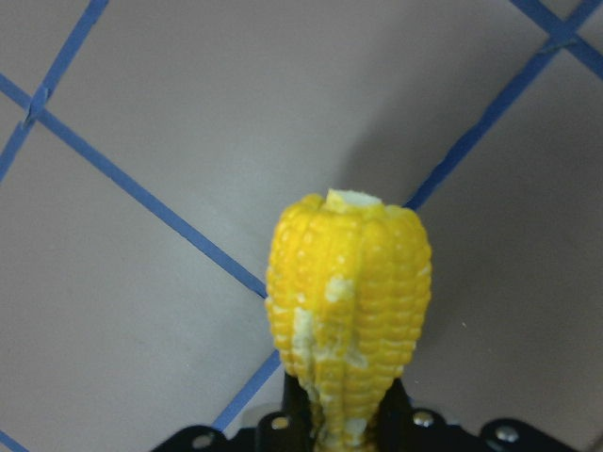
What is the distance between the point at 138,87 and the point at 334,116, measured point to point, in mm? roughly 129 mm
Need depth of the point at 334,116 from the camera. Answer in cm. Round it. roughly 28 cm
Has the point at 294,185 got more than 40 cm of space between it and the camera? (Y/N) N
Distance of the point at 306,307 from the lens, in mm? roughly 129 mm
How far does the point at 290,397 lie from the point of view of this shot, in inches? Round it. roughly 5 in
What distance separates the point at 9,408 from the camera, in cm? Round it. roughly 34 cm
